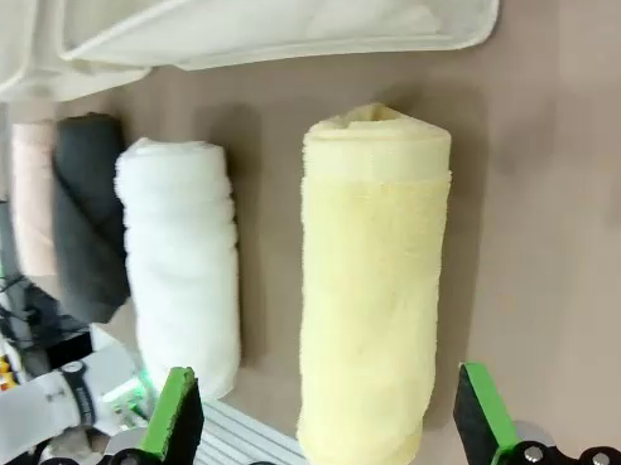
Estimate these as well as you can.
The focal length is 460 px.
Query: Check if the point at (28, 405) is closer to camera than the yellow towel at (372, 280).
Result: no
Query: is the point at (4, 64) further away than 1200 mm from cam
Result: no
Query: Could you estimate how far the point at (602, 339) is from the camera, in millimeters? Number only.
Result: 211
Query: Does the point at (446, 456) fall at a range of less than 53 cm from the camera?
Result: yes
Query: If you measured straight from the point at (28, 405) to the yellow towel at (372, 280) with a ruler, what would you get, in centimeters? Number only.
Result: 70.9
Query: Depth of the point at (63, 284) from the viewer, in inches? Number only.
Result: 17.3
